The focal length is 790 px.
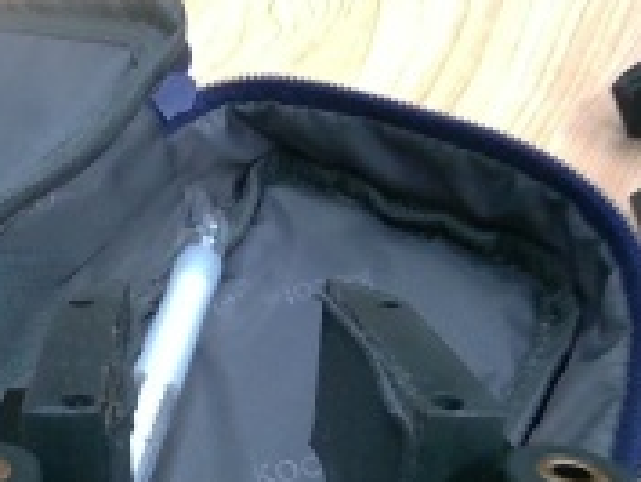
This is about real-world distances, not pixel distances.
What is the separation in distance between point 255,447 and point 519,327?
2.82 inches

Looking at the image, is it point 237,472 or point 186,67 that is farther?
point 186,67

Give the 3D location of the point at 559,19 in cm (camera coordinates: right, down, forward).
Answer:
(8.7, -8.3, 33.0)

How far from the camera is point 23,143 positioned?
18.2 centimetres

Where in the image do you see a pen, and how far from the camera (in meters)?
[172, 346], 0.186 meters

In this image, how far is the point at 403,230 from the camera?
226mm

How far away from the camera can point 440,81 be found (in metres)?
0.29

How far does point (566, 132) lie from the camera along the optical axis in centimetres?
28.7

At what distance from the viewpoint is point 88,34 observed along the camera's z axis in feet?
0.70

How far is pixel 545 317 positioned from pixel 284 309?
0.06 m

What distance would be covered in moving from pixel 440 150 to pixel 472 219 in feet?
0.07

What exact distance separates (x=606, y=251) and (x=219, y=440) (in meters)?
0.09

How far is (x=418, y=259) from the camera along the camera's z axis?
220 millimetres

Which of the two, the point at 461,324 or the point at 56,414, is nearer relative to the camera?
the point at 56,414

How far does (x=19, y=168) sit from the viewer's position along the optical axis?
17.5 centimetres

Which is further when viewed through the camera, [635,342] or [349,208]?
[349,208]

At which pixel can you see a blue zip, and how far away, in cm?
(545, 168), 19.3 cm

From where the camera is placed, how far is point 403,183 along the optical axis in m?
0.22

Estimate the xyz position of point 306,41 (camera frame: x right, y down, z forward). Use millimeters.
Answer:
(-7, -71, 293)
